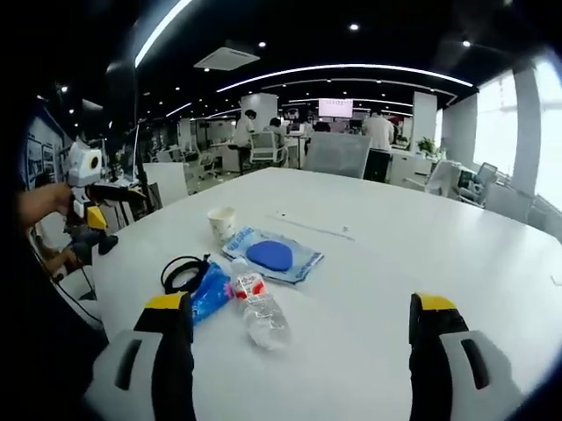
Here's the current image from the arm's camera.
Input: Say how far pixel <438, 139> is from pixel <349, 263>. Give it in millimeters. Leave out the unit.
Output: 5490
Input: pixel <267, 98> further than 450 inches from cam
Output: No
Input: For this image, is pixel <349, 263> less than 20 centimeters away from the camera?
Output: No
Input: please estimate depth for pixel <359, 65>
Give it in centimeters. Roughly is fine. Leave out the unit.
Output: 284
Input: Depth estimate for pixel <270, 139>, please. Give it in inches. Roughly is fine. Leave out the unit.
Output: 115
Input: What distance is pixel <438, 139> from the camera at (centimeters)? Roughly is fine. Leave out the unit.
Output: 370
